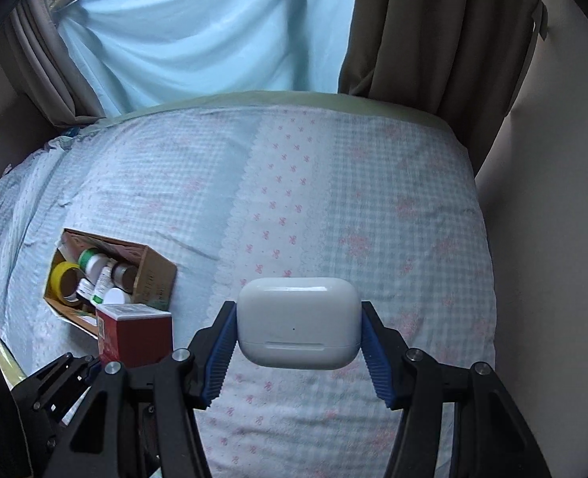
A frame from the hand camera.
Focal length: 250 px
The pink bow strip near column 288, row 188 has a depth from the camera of 452 millimetres.
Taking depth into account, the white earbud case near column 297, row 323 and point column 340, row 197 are 363 millimetres apart.
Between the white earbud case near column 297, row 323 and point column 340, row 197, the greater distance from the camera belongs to point column 340, row 197.
